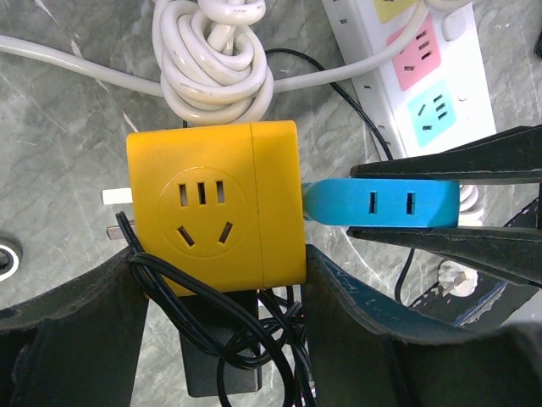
What is the depth value of pixel x=216, y=366 in inches? No need to be exact.
6 in.
What is the depth value of pixel x=57, y=30 in inches? No need to be exact.
7 in.
What is the depth value of pixel x=76, y=189 in inches? No need to be exact.
8 in.
What is the depth value of pixel x=137, y=64 in inches? No need to be exact.
7 in.
